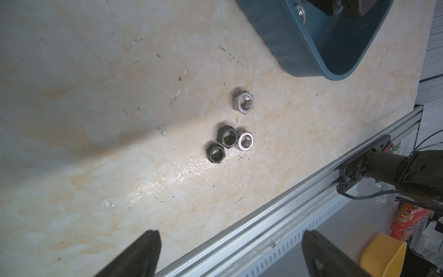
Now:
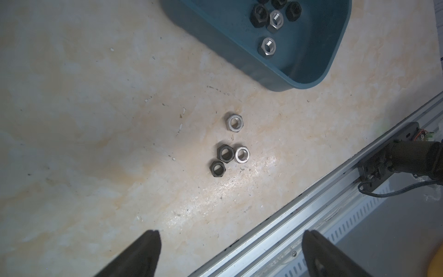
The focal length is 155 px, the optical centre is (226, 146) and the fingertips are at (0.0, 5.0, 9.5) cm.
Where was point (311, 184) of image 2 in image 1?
[299, 180]
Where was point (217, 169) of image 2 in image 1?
[215, 153]
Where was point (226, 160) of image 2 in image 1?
[228, 144]
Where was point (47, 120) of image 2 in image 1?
out of view
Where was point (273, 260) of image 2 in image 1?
[254, 250]
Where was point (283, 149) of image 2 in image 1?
[284, 142]
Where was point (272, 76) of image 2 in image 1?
[302, 54]
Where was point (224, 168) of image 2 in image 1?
[224, 154]
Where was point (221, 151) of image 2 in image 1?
[224, 133]
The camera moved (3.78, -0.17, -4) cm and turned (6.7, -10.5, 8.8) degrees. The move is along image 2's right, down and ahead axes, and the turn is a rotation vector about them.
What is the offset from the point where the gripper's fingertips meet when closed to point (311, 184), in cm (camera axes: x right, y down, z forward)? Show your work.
In image 1: (299, 180)
Lens distortion: small
Without the rotation = (299, 180) rotated by (-6.7, 10.5, -8.8) degrees = (347, 189)
Disparity in x = 347 − 311 = 36 px
Pixels from centre = 347 − 226 = 121 px
Depth = (focal length × move right − pixels from centre × move ahead) ÷ disparity = (155 × 3.78 − 121 × (-4)) ÷ 36 = (585.9 − (-484)) ÷ 36 = 1069.9 ÷ 36 = 29.7 cm
Right of the camera ≈ 16.1 cm
Down from the camera ≈ 6.7 cm
Offset = (right, down, depth) − fingertips = (16.1, 6.7, 29.7) − (0.0, 5.0, 9.5) = (16.1, 1.7, 20.2) cm
Between the fingers? no
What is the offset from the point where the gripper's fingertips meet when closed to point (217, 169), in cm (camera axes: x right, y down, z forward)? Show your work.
In image 1: (215, 153)
Lens distortion: small
Without the rotation = (215, 153) rotated by (-6.7, 10.5, -8.8) degrees = (246, 171)
Disparity in x = 246 − 217 = 29 px
Pixels from centre = 246 − 226 = 20 px
Depth = (focal length × move right − pixels from centre × move ahead) ÷ disparity = (155 × 3.78 − 20 × (-4)) ÷ 29 = (585.9 − (-80)) ÷ 29 = 665.9 ÷ 29 = 23.0 cm
Right of the camera ≈ -1.4 cm
Down from the camera ≈ 3.2 cm
Offset = (right, down, depth) − fingertips = (-1.4, 3.2, 23.0) − (0.0, 5.0, 9.5) = (-1.4, -1.8, 13.5) cm
Between the fingers? no
